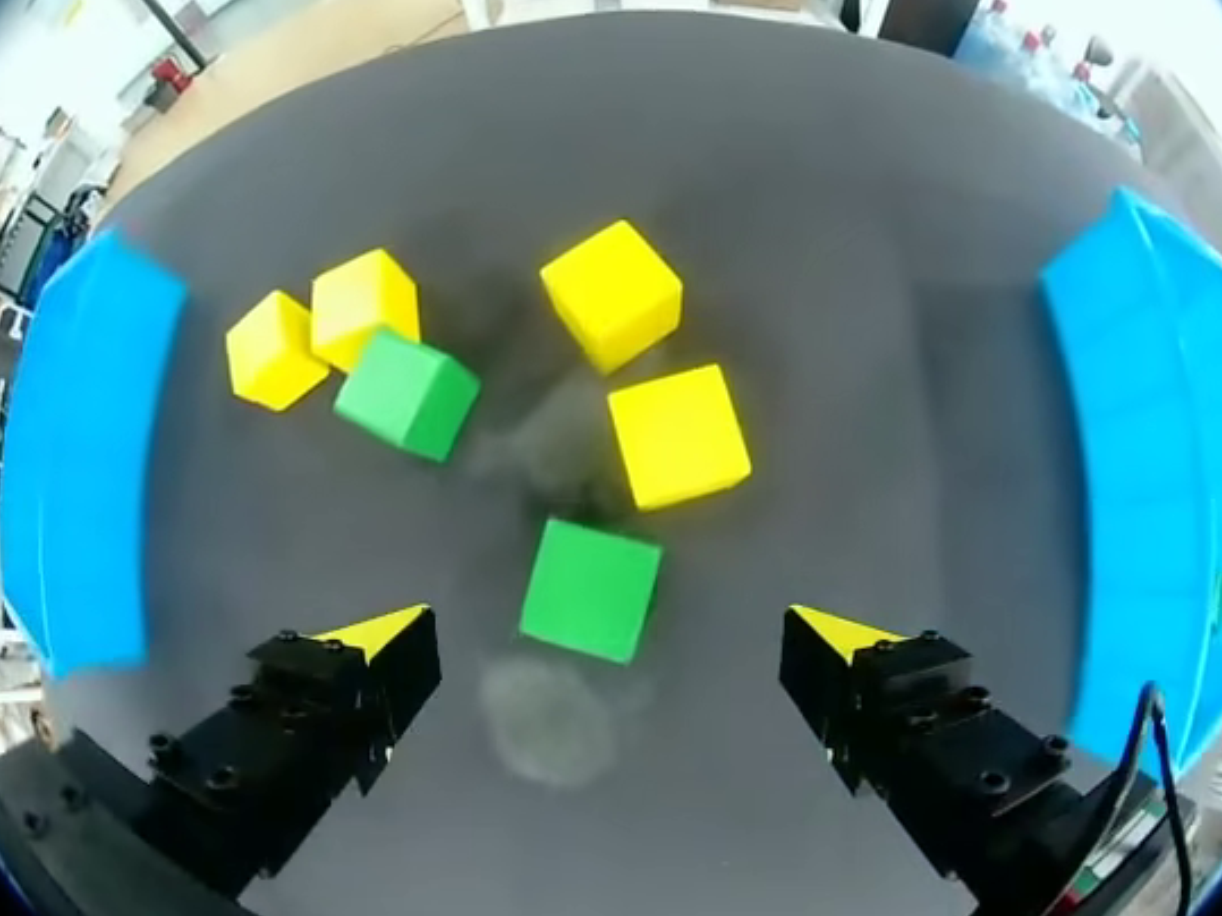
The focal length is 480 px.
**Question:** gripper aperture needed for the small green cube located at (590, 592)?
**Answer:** 1.1 in

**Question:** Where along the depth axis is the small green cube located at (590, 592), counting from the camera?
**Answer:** 4.3 in

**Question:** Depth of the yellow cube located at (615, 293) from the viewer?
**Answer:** 4.8 in

